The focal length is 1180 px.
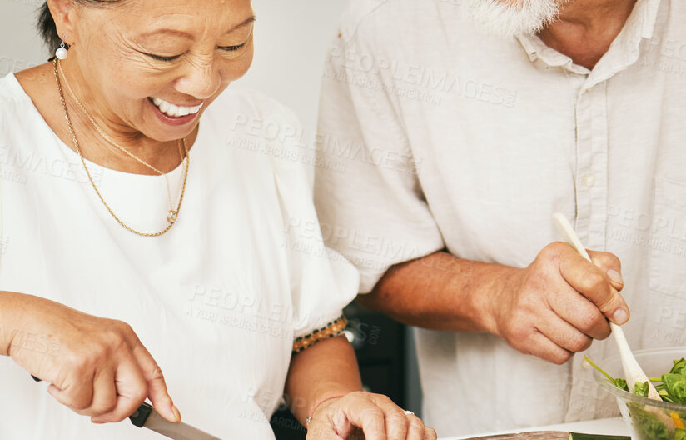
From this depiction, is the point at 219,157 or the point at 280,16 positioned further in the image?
the point at 280,16

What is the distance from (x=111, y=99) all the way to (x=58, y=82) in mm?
109

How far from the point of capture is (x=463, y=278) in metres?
1.43

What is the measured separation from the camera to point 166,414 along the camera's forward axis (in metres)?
1.08

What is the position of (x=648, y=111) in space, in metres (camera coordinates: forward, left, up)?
(1.48, -0.38, 0.14)

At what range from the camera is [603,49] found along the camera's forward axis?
148cm

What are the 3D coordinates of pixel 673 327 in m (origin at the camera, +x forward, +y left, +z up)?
(1.55, -0.43, -0.14)

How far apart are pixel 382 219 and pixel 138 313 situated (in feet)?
1.23

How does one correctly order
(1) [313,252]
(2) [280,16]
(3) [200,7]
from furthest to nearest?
(2) [280,16], (1) [313,252], (3) [200,7]

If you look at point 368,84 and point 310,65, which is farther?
point 310,65

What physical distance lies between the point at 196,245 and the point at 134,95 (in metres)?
0.20

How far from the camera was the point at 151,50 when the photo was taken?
1164 millimetres

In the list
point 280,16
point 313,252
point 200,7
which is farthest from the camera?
point 280,16

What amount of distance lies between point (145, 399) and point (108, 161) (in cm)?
31

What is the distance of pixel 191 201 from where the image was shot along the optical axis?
1349 mm

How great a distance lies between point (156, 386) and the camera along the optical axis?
1.08 meters

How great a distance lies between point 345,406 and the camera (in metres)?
1.22

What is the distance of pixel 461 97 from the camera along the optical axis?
58.7 inches

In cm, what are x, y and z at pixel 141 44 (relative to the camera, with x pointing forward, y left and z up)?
(117, 20, 17)

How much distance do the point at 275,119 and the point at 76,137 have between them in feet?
0.85

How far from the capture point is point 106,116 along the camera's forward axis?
1.30m

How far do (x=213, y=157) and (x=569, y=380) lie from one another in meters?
0.53

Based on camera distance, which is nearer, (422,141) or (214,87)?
(214,87)
